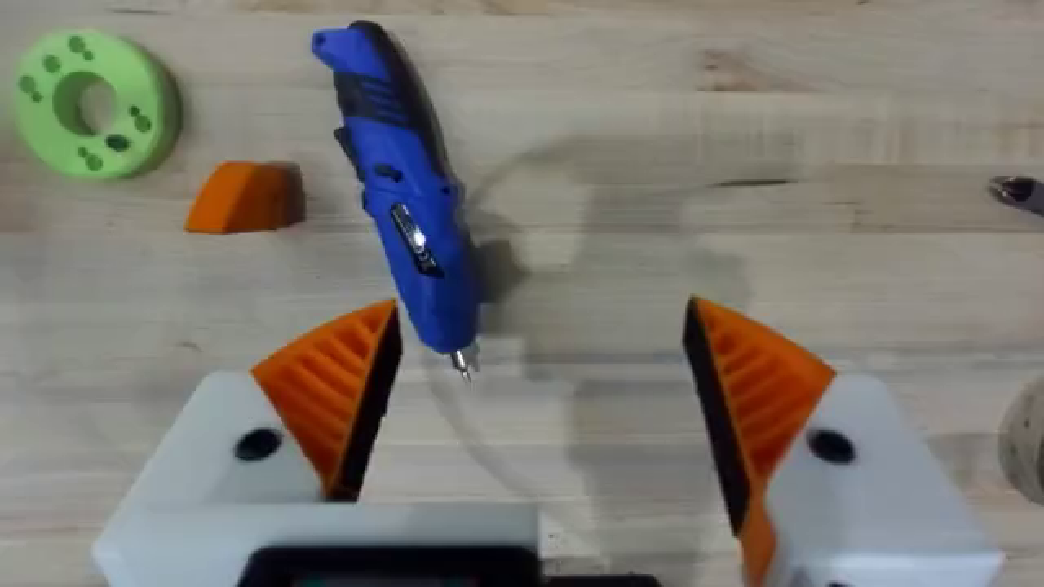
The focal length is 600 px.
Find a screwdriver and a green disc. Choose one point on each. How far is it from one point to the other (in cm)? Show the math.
Screwdriver: pixel (405, 206), depth ~ 34.7 cm
Green disc: pixel (95, 103), depth ~ 37.2 cm
Difference across the image ~ 21.0 cm
Depth difference = 37.2 - 34.7 = 2.5 cm
Total distance = sqrt(difference across the image**2 + depth difference**2) = sqrt(21.0**2 + 2.5**2) = 21.1 cm
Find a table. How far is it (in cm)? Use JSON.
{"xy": [783, 132], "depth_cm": 38.9}
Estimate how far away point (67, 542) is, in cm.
41.1
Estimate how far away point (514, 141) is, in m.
0.385
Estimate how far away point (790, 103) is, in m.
0.387
